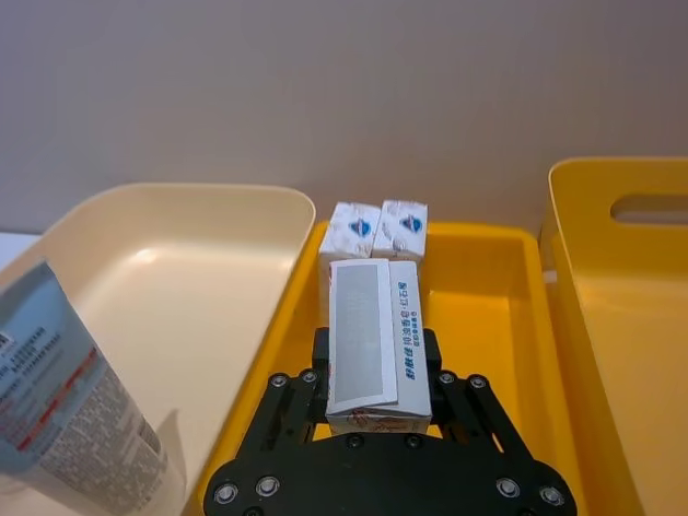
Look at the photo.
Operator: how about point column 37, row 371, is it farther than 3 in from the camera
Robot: Yes
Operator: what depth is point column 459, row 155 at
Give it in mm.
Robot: It's about 353 mm away.
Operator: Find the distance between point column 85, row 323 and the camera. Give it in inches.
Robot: Depth: 15.9 in.
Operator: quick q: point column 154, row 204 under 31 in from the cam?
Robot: Yes
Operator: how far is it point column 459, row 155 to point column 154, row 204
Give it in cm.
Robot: Around 30.9 cm.
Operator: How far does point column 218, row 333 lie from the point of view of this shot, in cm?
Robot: Somewhere near 38.2 cm.
